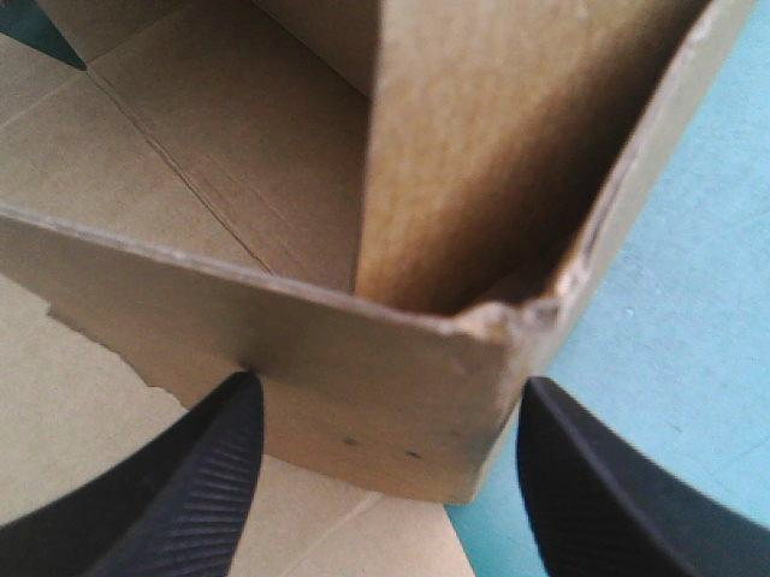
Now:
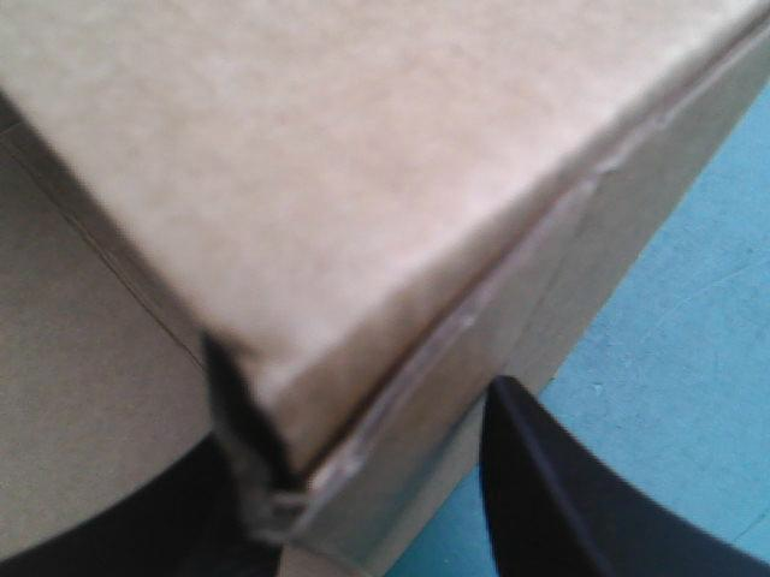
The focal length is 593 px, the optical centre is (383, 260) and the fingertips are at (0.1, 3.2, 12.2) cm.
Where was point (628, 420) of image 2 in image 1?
[656, 341]
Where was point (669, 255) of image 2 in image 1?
[700, 196]
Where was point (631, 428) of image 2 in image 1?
[658, 348]
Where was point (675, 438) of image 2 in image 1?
[700, 359]
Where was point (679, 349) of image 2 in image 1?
[707, 281]
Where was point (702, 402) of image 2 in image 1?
[725, 328]
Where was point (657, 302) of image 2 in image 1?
[687, 238]
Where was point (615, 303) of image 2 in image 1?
[647, 238]
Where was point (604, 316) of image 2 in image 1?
[637, 249]
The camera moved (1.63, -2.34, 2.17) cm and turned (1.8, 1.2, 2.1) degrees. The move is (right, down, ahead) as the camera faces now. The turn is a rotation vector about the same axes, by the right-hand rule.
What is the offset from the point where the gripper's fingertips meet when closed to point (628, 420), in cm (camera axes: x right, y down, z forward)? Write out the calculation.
Match in image 1: (656, 341)
Lens distortion: small
With the camera's turn undone = (656, 341) rotated by (-1.8, -1.2, -2.1) degrees = (645, 349)
Disparity in y = 349 - 420 = -71 px
Pixels from centre = 349 - 260 = 89 px
Depth = (focal length * move down - pixels from centre * move ahead) / disparity = (593 * (-2.34) - 89 * 2.17) / (-71) = (-1387.62 - 193.13) / (-71) = -1580.75 / (-71) = 22.3 cm
Right of the camera = (x - centre x) * depth / focal length = (628 - 383) * 22.3 / 593 = 9.2 cm
Down from the camera = (y - centre y) * depth / focal length = (420 - 260) * 22.3 / 593 = 6.0 cm
Offset = (right, down, depth) - fingertips = (9.2, 6.0, 22.3) - (0.1, 3.2, 12.2) = (9.1, 2.8, 10.1) cm
If I closed now, would that point be between the fingertips? no
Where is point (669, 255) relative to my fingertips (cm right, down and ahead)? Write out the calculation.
Match in image 1: (700, 196)
Lens distortion: small
With the camera's turn undone = (700, 196) rotated by (-1.8, -1.2, -2.1) degrees = (681, 204)
Disparity in y = 204 - 255 = -51 px
Pixels from centre = 204 - 260 = -56 px
Depth = (focal length * move down - pixels from centre * move ahead) / disparity = (593 * (-2.34) - (-56) * 2.17) / (-51) = (-1387.62 - (-121.52)) / (-51) = -1266.1 / (-51) = 24.8 cm
Right of the camera = (x - centre x) * depth / focal length = (669 - 383) * 24.8 / 593 = 12.0 cm
Down from the camera = (y - centre y) * depth / focal length = (255 - 260) * 24.8 / 593 = -0.2 cm
Offset = (right, down, depth) - fingertips = (12.0, -0.2, 24.8) - (0.1, 3.2, 12.2) = (11.9, -3.4, 12.6) cm
If I closed now, would that point be between the fingertips? no
